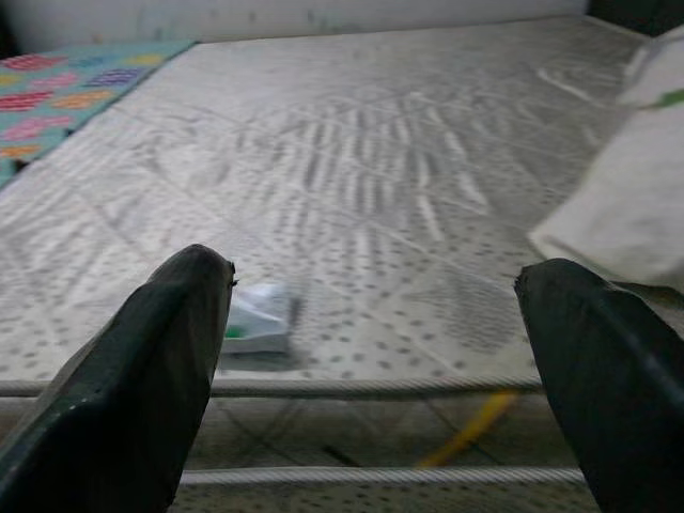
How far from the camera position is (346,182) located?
0.556 m

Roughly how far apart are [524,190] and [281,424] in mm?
384

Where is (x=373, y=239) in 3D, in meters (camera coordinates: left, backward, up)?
(-0.033, -0.450, 0.013)

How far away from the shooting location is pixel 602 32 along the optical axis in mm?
1120

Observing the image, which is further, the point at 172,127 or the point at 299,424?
the point at 172,127

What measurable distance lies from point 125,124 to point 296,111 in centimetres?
32.1

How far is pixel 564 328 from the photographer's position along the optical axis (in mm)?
83

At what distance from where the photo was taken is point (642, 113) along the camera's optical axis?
40.6 centimetres

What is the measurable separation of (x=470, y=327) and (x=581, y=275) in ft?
0.899

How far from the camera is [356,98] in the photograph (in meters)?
0.829

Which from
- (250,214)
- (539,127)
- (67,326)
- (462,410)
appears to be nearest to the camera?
(462,410)

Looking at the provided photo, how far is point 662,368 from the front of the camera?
0.061m

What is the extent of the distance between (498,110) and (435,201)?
0.330 meters

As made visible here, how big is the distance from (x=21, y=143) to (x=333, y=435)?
784mm

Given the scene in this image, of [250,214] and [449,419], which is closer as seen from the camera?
[449,419]

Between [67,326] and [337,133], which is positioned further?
[337,133]

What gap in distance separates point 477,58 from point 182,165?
0.737m

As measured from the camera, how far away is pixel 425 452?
12.29 inches

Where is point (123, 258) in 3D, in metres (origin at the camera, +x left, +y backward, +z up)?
(0.227, -0.457, -0.006)

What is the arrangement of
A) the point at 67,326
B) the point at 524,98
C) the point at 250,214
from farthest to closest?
the point at 524,98, the point at 250,214, the point at 67,326

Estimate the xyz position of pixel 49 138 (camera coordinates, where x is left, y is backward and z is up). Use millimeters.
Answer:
(520, -781, 204)

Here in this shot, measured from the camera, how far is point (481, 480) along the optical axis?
31.6 cm

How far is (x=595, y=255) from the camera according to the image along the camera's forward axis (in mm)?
360
